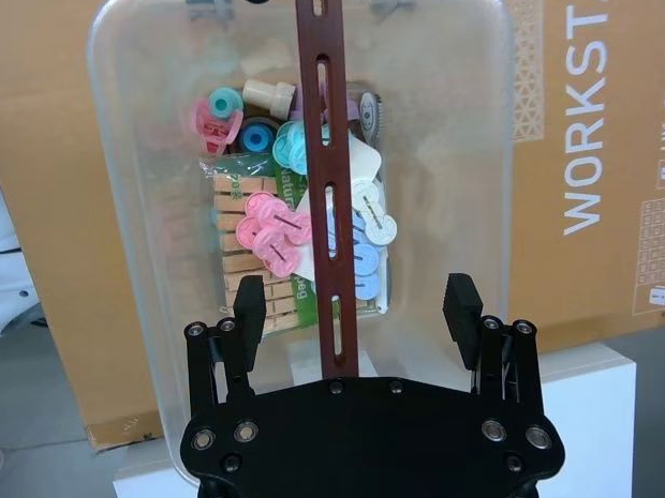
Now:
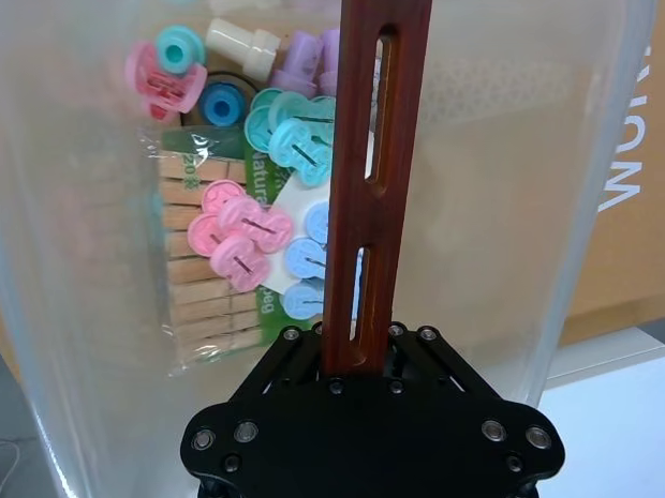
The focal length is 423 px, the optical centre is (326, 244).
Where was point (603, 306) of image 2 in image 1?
[570, 319]
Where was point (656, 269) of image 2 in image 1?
[615, 289]
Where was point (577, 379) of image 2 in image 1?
[547, 381]
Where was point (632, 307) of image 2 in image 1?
[595, 323]
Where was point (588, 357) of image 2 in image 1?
[557, 363]
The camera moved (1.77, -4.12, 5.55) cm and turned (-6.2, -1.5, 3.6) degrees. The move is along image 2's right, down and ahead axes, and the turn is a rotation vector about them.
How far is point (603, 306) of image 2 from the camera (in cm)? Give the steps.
Match in image 1: (570, 319)
Lens distortion: small
Corrected for the turn = (570, 319) rotated by (6.2, 1.5, -3.6) degrees = (585, 258)
Parallax in y = 258 − 306 = -48 px
Pixels from centre = 258 − 244 = 14 px
Depth = (focal length × move down − pixels from centre × move ahead) ÷ parallax = (423 × (-4.12) − 14 × 5.55) ÷ (-48) = (-1742.76 − 77.7) ÷ (-48) = -1820.46 ÷ (-48) = 37.9 cm
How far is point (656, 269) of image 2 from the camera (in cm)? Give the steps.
Match in image 1: (615, 289)
Lens distortion: small
Corrected for the turn = (615, 289) rotated by (6.2, 1.5, -3.6) degrees = (631, 225)
Parallax in y = 225 − 269 = -44 px
Pixels from centre = 225 − 244 = -19 px
Depth = (focal length × move down − pixels from centre × move ahead) ÷ parallax = (423 × (-4.12) − (-19) × 5.55) ÷ (-44) = (-1742.76 − (-105.45)) ÷ (-44) = -1637.31 ÷ (-44) = 37.2 cm
